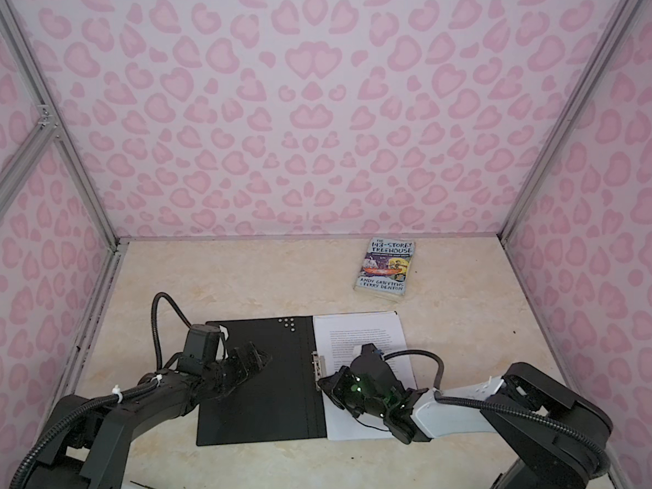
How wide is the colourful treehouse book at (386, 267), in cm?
13.9
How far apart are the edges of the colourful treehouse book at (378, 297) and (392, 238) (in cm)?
20.6
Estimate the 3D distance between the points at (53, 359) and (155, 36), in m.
0.770
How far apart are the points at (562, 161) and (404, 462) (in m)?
0.820
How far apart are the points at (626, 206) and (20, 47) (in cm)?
126.0
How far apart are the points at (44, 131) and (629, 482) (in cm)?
144.2
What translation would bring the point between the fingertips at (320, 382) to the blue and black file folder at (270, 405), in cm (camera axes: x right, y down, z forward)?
-11.1, 4.7, -1.1
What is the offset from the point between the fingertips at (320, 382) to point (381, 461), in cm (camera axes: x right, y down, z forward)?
11.7, 13.8, -8.4
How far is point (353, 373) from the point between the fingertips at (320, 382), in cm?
20.6
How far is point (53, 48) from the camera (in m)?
0.860
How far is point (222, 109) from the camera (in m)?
0.973
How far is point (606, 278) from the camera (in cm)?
90.2
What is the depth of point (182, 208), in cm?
118.9
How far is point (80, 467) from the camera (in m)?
0.442
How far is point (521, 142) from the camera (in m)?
1.036
